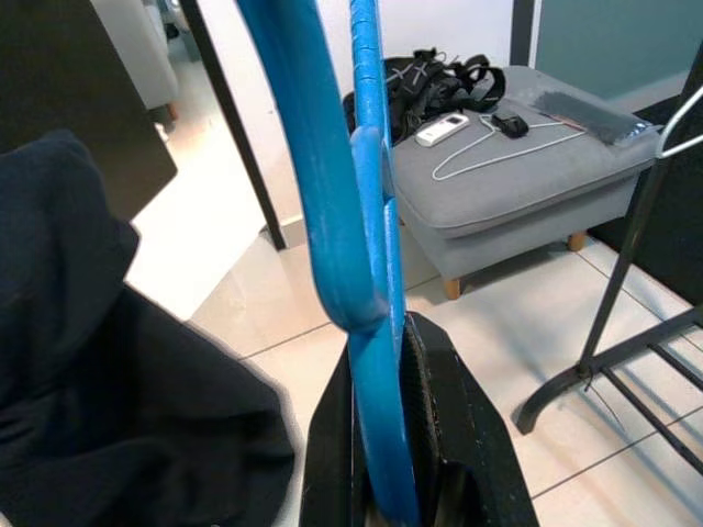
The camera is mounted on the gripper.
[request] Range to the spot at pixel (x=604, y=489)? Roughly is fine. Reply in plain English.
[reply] The depth of the spot at pixel (x=604, y=489) is 75 centimetres.
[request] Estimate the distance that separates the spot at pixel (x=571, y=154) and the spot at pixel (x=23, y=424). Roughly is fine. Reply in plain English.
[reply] As the crow flies, the spot at pixel (x=571, y=154) to the spot at pixel (x=23, y=424) is 101 centimetres.
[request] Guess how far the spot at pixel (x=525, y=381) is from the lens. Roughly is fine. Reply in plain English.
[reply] The depth of the spot at pixel (x=525, y=381) is 92 centimetres.
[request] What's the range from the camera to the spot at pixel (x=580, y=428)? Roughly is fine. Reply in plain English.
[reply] The spot at pixel (x=580, y=428) appears at a camera distance of 84 centimetres.
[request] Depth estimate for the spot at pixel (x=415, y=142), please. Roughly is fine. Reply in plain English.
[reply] The camera is separated from the spot at pixel (x=415, y=142) by 108 centimetres.
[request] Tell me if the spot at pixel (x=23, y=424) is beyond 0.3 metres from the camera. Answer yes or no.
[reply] No
